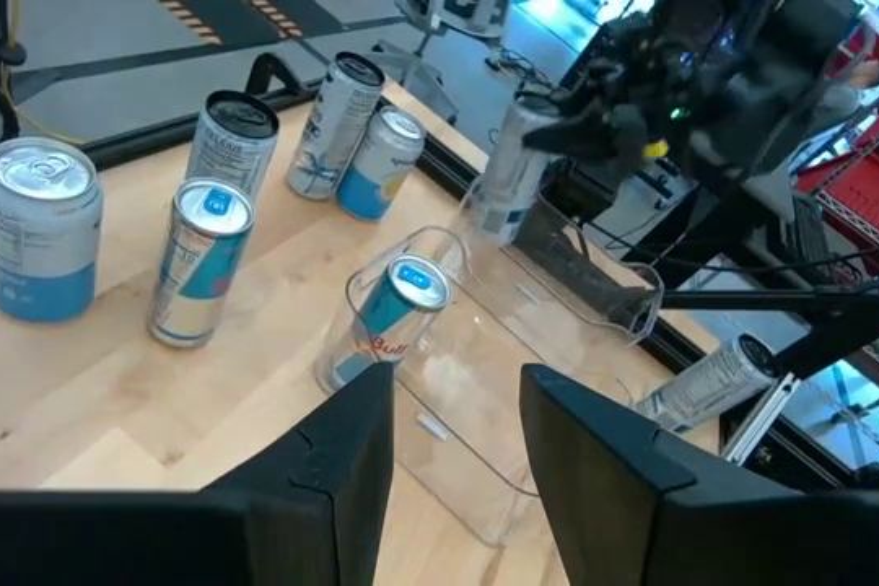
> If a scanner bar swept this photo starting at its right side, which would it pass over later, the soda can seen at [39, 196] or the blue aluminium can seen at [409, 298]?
the soda can
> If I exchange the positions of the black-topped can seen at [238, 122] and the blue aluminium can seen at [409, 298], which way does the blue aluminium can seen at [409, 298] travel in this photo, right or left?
left
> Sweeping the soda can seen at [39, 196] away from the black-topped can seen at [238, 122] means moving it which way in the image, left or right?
left
